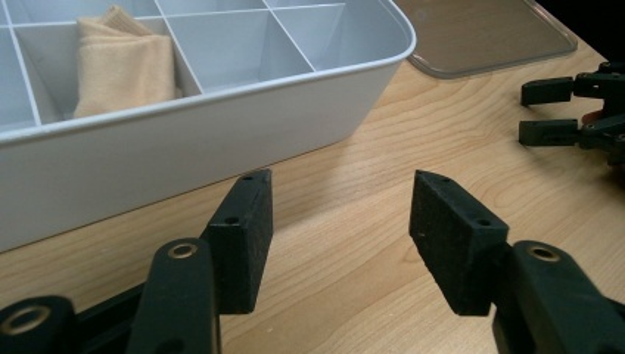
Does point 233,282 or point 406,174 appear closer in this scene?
point 233,282

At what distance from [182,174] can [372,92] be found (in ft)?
0.37

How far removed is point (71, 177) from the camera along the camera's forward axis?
11.7 centimetres

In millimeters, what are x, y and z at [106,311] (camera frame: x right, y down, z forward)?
(-39, 26, 61)

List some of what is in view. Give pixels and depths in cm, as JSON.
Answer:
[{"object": "cloth", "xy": [121, 62], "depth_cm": 14.6}, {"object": "box wall", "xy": [183, 139], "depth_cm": 13.1}]

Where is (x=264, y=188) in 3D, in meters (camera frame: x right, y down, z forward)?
(-0.014, 0.003, 0.091)

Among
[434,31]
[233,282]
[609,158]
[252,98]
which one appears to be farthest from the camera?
[434,31]

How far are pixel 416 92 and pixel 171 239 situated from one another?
0.23m

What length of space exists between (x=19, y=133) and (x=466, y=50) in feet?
1.25

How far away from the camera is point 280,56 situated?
19.7 cm

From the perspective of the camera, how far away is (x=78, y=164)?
0.370ft

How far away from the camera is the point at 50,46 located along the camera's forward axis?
0.15 m

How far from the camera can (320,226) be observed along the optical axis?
0.622ft

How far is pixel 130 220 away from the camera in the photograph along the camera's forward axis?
6.38 inches

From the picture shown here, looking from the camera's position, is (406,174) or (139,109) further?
(406,174)

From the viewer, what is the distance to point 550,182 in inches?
10.65

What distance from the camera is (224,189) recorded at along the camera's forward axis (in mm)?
185

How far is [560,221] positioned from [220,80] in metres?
0.28
